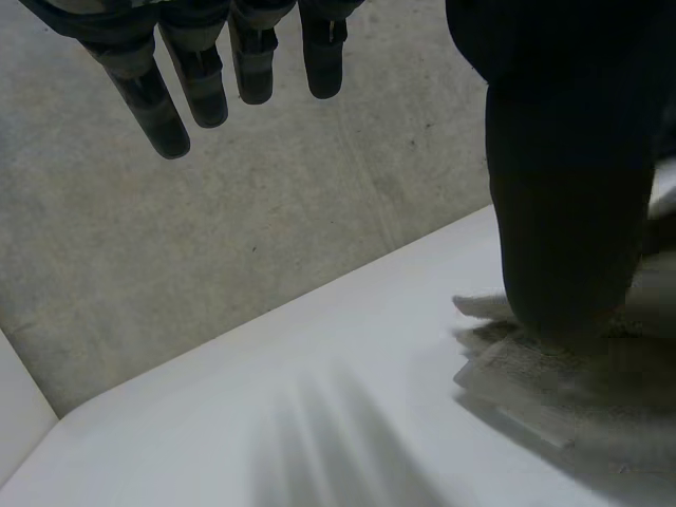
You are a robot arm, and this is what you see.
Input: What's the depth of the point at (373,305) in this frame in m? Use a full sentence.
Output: The depth at the point at (373,305) is 0.498 meters.
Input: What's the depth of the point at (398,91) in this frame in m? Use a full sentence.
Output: The depth at the point at (398,91) is 0.669 meters.
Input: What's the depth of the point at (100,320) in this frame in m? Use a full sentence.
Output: The depth at the point at (100,320) is 0.602 meters.
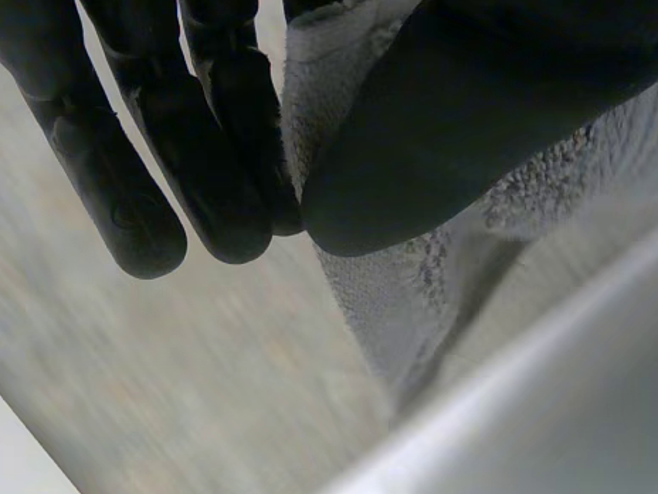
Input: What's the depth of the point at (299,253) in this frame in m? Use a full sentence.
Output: The depth at the point at (299,253) is 0.586 meters.
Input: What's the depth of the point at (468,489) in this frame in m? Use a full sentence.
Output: The depth at the point at (468,489) is 0.442 meters.
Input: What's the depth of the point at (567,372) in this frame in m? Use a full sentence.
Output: The depth at the point at (567,372) is 0.497 meters.
